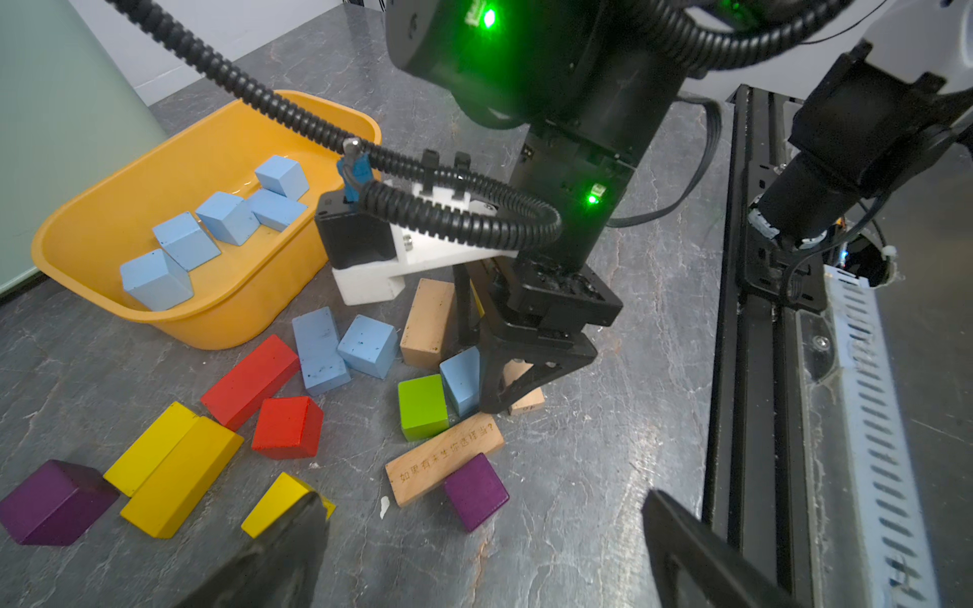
**Would you disagree or agree that, from the camera's view, the yellow brick at x=174, y=488 is not on the gripper's left?**
Disagree

**Sweeping a sheet leftward across the whole view, which ends up covered first: the yellow brick at x=174, y=488 or the plain-wood block at x=420, y=469?**
The plain-wood block

**If the gripper is at the image centre, which way, left or right, must it move in the image to get away from the yellow bin at x=96, y=233?**
Right

